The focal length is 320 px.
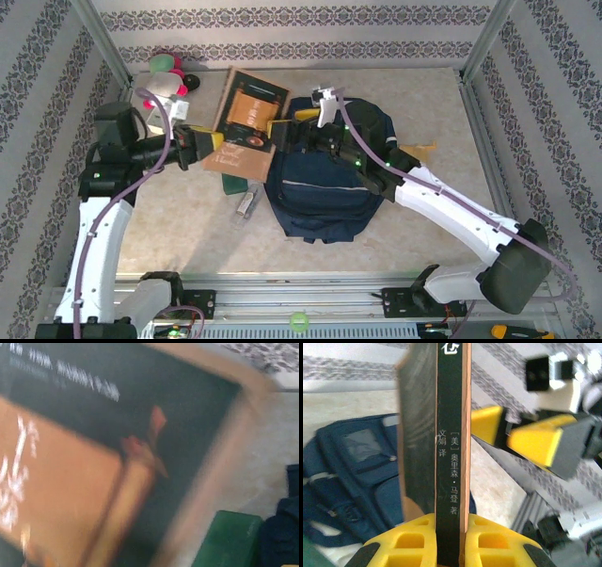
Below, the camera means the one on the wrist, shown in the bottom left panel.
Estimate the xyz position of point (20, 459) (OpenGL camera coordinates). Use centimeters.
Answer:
(-5.0, -0.2, -12.2)

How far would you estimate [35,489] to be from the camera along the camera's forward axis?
4.81 inches

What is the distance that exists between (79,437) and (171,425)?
33 millimetres

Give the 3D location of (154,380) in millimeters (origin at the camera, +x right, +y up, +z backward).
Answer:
(1, 23, -98)

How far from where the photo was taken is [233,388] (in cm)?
9.2

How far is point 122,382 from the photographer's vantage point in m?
0.102

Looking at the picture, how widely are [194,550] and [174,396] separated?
42.3 cm

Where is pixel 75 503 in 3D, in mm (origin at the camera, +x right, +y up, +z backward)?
(-27, -18, -117)

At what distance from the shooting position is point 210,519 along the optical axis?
51.1cm

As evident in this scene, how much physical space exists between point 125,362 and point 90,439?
0.028 meters

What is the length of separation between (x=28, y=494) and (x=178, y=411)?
0.069 metres

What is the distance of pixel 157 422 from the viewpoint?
10.1 centimetres

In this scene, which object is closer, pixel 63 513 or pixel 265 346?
pixel 63 513

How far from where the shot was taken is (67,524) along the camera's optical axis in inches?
4.71

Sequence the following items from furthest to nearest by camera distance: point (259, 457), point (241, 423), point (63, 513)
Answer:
1. point (259, 457)
2. point (63, 513)
3. point (241, 423)

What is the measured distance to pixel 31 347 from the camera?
0.110 metres

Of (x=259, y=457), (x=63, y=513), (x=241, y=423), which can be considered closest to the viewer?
(x=241, y=423)

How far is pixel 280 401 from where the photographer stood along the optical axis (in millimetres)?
630

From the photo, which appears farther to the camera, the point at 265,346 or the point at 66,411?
the point at 265,346

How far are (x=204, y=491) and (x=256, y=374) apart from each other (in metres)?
0.036

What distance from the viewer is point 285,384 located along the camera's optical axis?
644mm

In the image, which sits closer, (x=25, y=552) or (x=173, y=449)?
(x=173, y=449)
